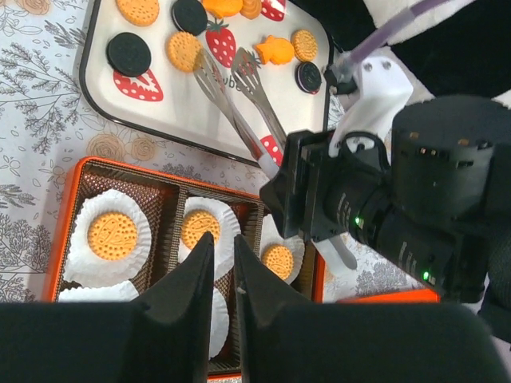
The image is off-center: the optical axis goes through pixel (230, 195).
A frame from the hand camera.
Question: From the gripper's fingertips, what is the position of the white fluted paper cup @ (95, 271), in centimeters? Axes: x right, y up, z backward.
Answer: (-13.0, -5.7, -18.7)

